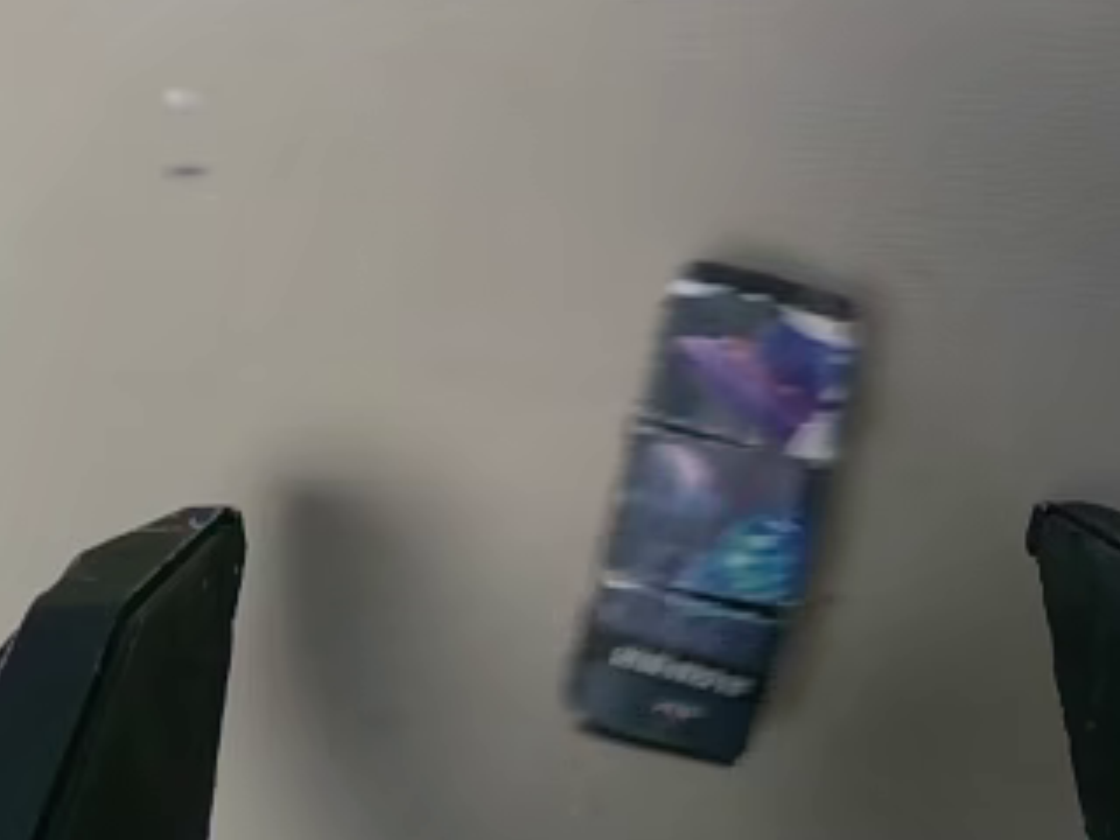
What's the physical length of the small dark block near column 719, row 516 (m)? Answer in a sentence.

Judging from the image, the small dark block near column 719, row 516 is about 0.042m long.

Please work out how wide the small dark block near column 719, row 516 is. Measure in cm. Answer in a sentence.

The small dark block near column 719, row 516 is approximately 1.8cm in width.

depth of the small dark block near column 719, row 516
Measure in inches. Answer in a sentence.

The z-distance from the camera to the small dark block near column 719, row 516 is 4.6in.

